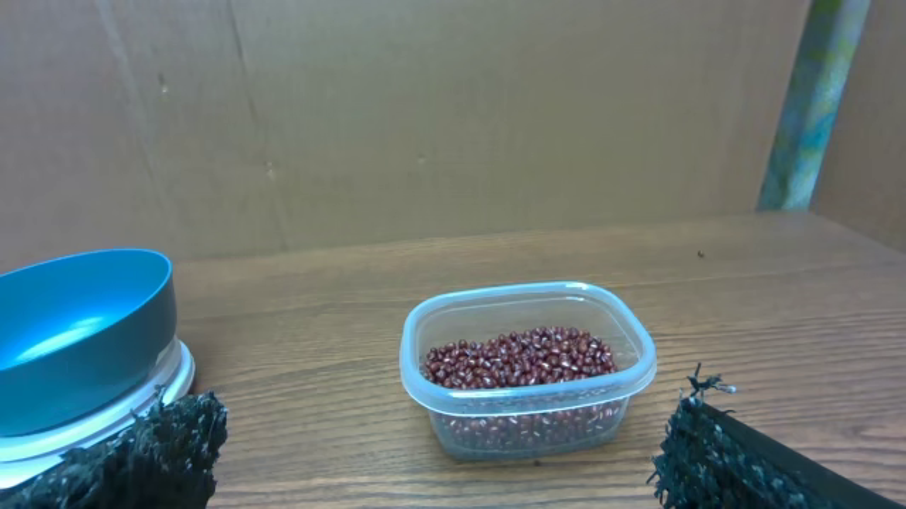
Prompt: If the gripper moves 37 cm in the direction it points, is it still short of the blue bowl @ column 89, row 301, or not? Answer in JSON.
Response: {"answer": false}

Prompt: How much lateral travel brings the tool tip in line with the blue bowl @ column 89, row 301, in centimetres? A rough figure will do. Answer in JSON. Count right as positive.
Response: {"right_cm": -31}

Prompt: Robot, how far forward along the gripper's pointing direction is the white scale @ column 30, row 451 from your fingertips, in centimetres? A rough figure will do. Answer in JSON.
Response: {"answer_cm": 14}

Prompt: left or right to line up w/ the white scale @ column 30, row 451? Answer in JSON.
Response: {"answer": "left"}

